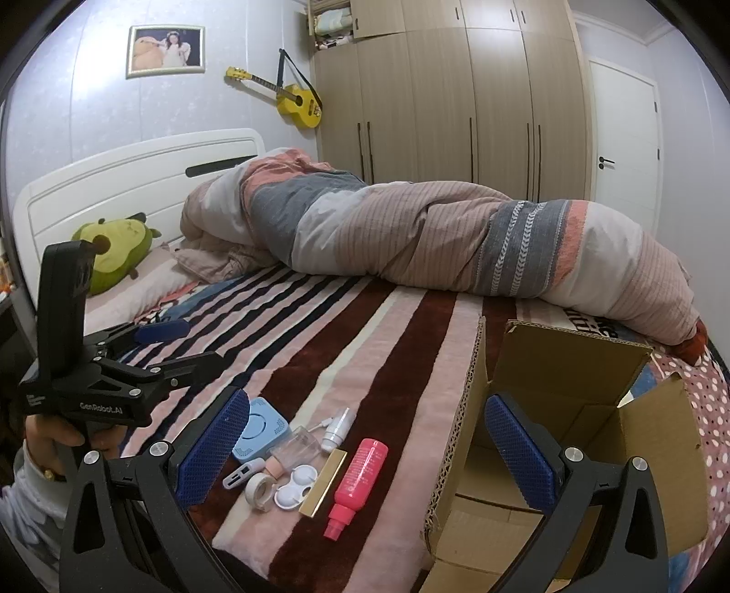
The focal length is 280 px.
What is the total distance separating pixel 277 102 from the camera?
5.027ft

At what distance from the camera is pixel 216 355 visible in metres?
0.16

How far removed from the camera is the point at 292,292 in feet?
2.29

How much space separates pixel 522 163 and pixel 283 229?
1740 mm

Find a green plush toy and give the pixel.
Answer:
(119, 247)

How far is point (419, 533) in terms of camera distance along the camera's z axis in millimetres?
200

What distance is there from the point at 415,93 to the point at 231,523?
2.29 meters

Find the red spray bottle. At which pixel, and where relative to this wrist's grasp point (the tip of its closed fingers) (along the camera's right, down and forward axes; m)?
[358,479], offset (-0.006, 0.129, 0.112)

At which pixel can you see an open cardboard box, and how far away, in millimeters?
(570, 438), 194 millimeters

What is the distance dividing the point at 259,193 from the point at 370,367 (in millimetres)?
554

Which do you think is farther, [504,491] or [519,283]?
[519,283]

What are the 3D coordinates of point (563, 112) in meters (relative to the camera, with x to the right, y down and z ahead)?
(1.346, -1.338, 1.161)

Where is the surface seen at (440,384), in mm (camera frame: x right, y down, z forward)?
(105, 100, 364)

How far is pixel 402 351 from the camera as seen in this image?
1.448ft

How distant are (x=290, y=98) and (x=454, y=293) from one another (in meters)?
1.92

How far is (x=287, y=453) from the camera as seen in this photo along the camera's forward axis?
0.28 metres

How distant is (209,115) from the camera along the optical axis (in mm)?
1108

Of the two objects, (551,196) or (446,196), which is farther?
(551,196)

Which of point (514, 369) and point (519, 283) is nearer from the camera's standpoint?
point (514, 369)

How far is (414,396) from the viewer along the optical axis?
13.83 inches
